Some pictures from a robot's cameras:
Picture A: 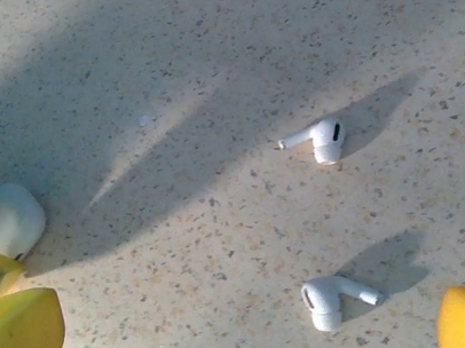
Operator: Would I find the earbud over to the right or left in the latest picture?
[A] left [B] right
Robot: B
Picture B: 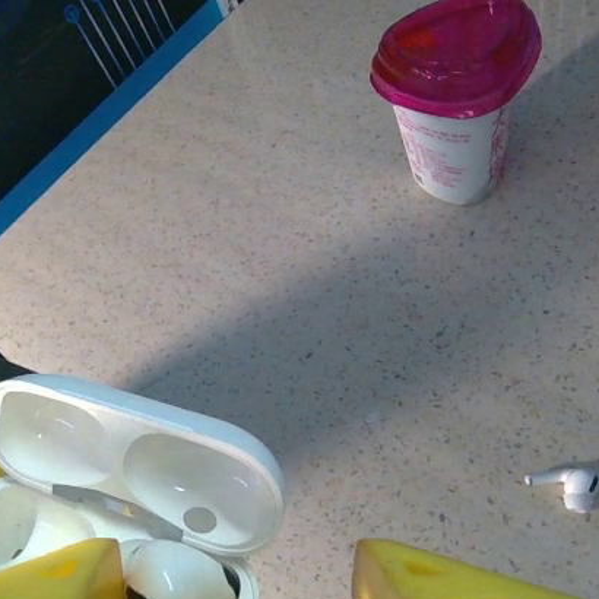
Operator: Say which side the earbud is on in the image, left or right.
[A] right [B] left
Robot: B
